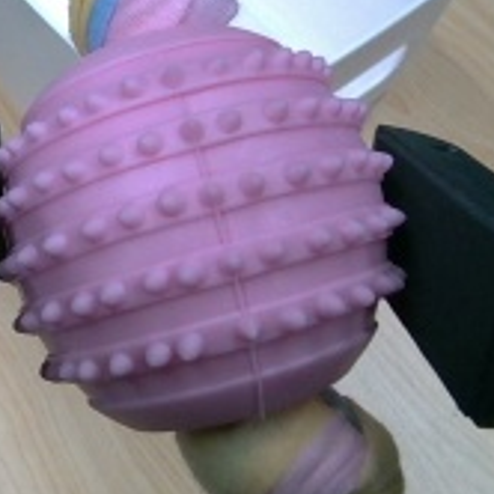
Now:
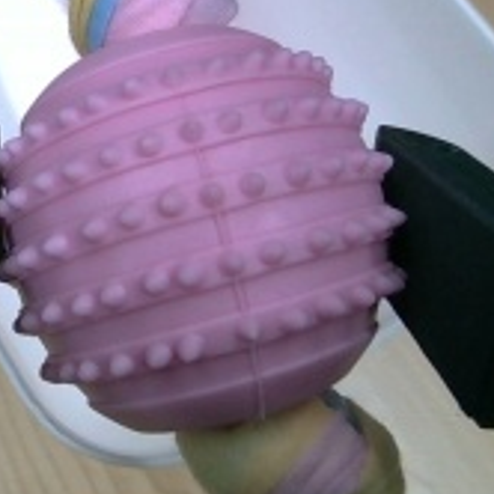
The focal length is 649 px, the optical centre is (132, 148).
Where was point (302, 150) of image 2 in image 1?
moved
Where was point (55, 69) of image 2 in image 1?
out of view
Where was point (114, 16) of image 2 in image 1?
moved
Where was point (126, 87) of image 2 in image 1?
moved
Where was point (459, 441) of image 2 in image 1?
hidden
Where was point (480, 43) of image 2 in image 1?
out of view
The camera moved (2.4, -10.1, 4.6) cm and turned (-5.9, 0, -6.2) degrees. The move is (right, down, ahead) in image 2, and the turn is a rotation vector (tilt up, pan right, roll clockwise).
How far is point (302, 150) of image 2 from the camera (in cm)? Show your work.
Match in image 1: it moved, so can't triangulate
Depth by eye ≈ 7.9 cm
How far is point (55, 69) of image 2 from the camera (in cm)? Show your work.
Match in image 1: out of view, so can't triangulate
Depth by eye ≈ 35.4 cm
